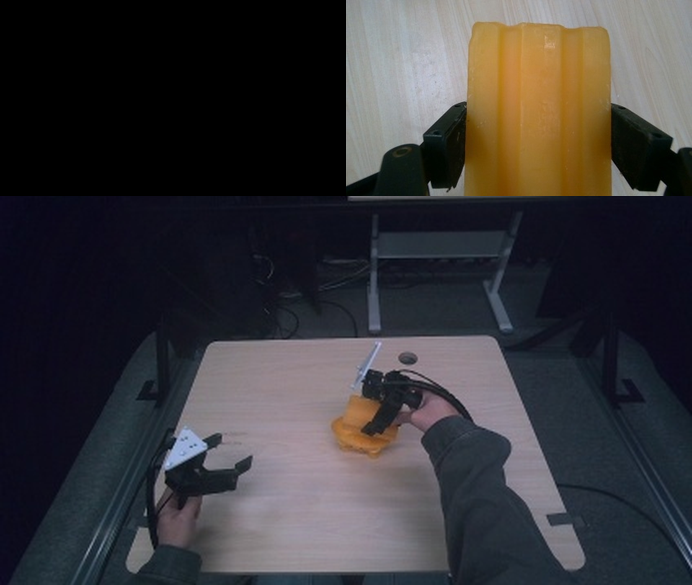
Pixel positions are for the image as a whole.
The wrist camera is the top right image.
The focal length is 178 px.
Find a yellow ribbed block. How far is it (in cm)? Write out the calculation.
Pixel: (538, 102)
Edge pixels: (467, 109), (610, 109)
Apparent span = 610 − 467 = 143 px
True span ≈ 6.8 cm
Distance = focal length × true span ÷ apparent span = 178 × 6.8 ÷ 143 = 8.5 cm
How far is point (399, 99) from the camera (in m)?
0.191
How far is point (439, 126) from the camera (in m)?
0.071
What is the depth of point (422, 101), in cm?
19.2
